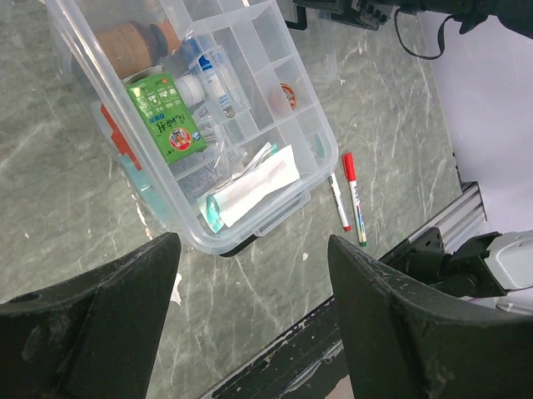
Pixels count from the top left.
(1) Sorting the image centre and the brown roll by x ascending, which comes first, the object or the centre?
Solution: the object
(2) With respect to the green packet at column 166, row 125, does a leftward slide of the gripper in the camera image move it away from it or toward it?
Solution: toward it
(3) Suppose the image is rotated so its right edge becomes the top edge. Would the brown roll be below or above the white sachet at column 254, row 183?
Solution: below
(4) Sweeping across the image from its left edge, which of the green packet at column 166, row 125 or the white sachet at column 254, row 183 would the gripper draw level with first?
Solution: the green packet
